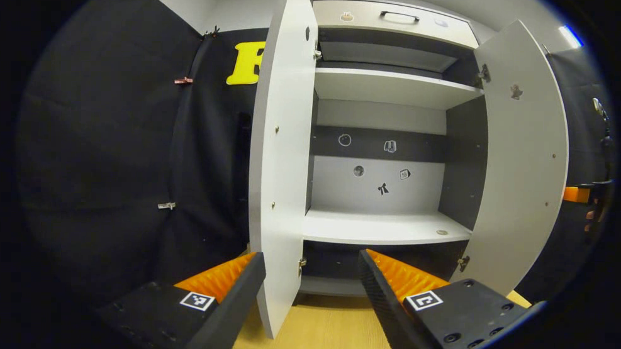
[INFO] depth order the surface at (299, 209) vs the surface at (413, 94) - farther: the surface at (413, 94)
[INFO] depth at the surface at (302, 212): 43.6 cm
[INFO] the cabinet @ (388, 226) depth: 55.9 cm
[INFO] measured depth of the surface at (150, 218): 72.5 cm
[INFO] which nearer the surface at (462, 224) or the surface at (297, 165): the surface at (297, 165)
